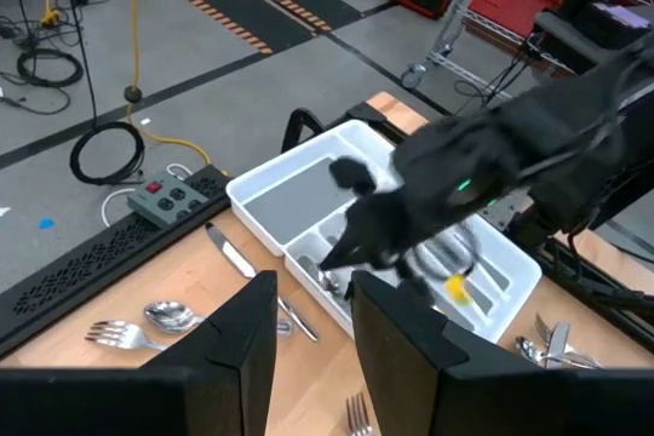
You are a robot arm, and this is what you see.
> Which edge should a side-to-side scan start from, left or right, if the fork at (114,333) is meant to come ahead of the knife at (237,260)?
A. left
B. right
A
> After mirroring the image horizontally, which of the two has the smaller x coordinate, the knife at (237,260) or the fork at (114,333)?
A. the knife
B. the fork
A
> If someone viewed this photo upside down, would the knife at (237,260) look higher than the fork at (114,333) to them?
A. no
B. yes
A
